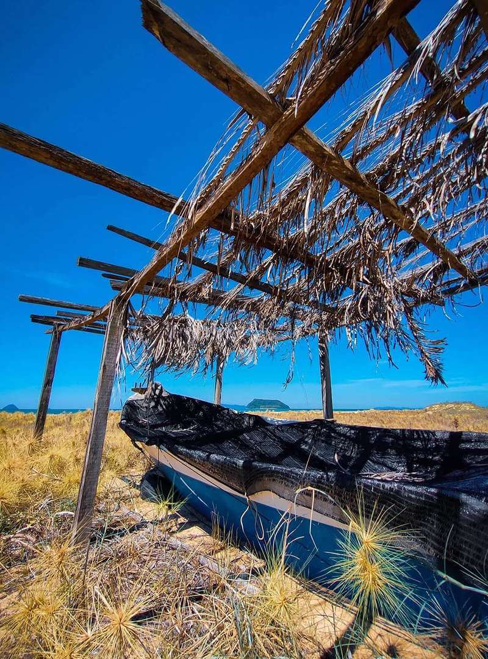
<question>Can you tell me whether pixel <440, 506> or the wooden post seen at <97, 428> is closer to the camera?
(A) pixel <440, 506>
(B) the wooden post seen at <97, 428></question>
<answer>(A) pixel <440, 506></answer>
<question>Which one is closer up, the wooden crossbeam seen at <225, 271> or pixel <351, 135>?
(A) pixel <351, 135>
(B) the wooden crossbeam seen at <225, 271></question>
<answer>(A) pixel <351, 135></answer>
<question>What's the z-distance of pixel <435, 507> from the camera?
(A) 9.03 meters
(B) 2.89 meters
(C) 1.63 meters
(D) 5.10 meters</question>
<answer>(C) 1.63 meters</answer>
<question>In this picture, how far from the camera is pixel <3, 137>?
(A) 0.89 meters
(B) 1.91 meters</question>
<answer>(B) 1.91 meters</answer>
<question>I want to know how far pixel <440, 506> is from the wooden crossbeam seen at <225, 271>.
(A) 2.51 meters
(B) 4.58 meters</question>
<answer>(A) 2.51 meters</answer>
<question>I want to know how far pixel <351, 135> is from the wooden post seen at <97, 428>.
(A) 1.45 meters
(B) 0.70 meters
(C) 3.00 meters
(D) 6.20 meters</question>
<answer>(C) 3.00 meters</answer>
